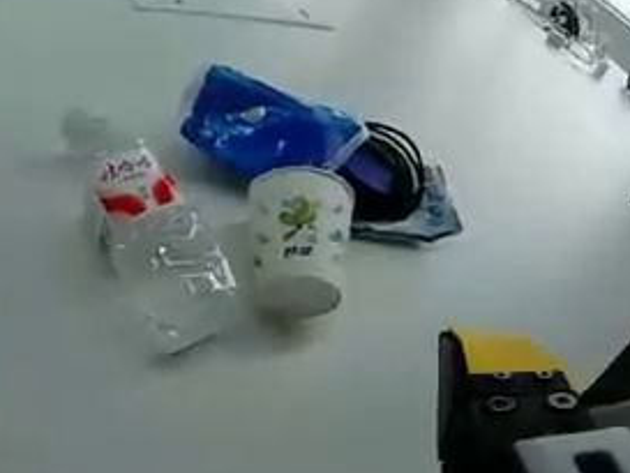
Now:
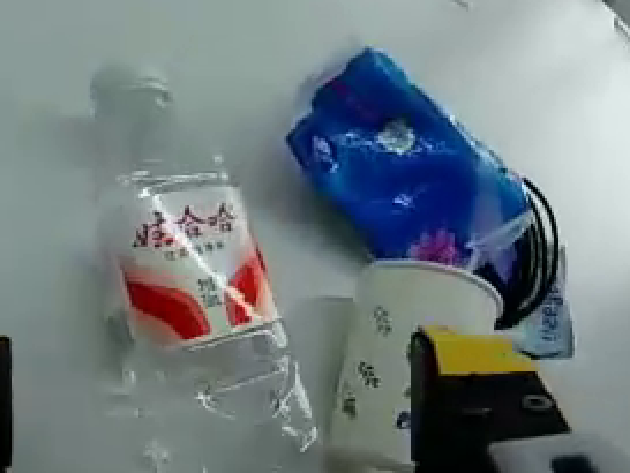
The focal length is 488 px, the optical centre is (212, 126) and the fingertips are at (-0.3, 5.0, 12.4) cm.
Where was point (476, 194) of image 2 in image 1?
[325, 137]
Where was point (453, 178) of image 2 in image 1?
[305, 132]
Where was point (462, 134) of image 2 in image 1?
[300, 102]
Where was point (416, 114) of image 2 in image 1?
[260, 96]
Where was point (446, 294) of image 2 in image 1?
[299, 182]
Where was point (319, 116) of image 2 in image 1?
[199, 115]
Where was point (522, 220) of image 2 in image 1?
[357, 138]
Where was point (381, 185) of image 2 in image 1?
[254, 146]
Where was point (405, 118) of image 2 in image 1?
[257, 102]
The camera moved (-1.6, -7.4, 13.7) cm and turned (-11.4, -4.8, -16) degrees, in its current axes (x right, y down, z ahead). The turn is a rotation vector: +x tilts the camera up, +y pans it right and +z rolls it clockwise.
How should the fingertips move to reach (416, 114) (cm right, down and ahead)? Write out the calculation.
Match in image 1: (260, 96)
Lens distortion: large, but it mostly cancels out here
With the camera's turn undone = (260, 96) rotated by (11.4, 4.8, 16) degrees = (324, 17)
Disparity in y = 17 - 114 = -97 px
Pixels from centre = 17 - 126 = -109 px
Depth = (focal length * move down - pixels from centre * move ahead) / disparity = (488 * (-7.4) - (-109) * 13.7) / (-97) = (-3611.2 - (-1493.3)) / (-97) = -2117.9 / (-97) = 21.8 cm
Right of the camera: about 9.8 cm
Down from the camera: about -0.6 cm
Offset = (right, down, depth) - fingertips = (9.8, -0.6, 21.8) - (-0.3, 5.0, 12.4) = (10.1, -5.6, 9.4) cm
Is that point where the fingertips would close? no
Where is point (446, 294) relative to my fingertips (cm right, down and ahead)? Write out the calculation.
Match in image 1: (299, 182)
Lens distortion: too large to triangulate
Depth: about 17.0 cm
Right of the camera: about 9.3 cm
Down from the camera: about 6.7 cm
Offset = (right, down, depth) - fingertips = (9.3, 6.7, 17.0) - (-0.3, 5.0, 12.4) = (9.6, 1.7, 4.6) cm
Is that point where the fingertips would close? no
